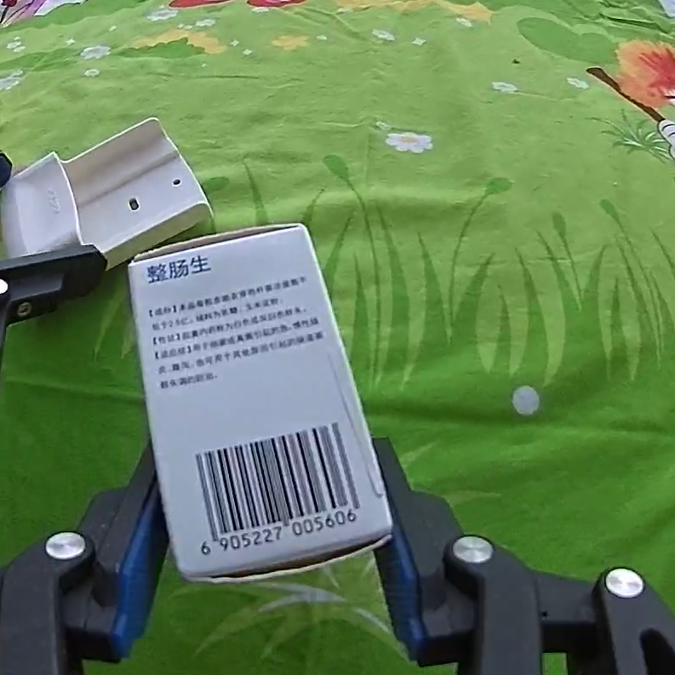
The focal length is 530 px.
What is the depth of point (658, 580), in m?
0.120
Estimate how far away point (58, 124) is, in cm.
25.7
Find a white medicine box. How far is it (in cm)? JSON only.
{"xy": [248, 345], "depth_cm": 10.1}
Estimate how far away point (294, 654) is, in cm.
12.9
